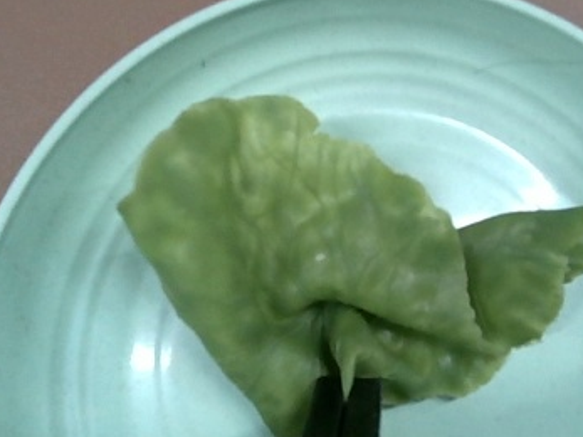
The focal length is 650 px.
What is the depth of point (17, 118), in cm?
18.2
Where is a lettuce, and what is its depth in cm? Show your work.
Location: (306, 259)
Endpoints: (119, 211), (517, 345)
Span in the image = √((517 − 119)² + (345 − 211)²) = 420 px
Real span ≈ 10.1 cm
Depth = focal length × real span ÷ span in the image = 650 × 10.1 ÷ 420 = 15.6 cm
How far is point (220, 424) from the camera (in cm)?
16.1
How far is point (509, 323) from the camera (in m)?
0.16
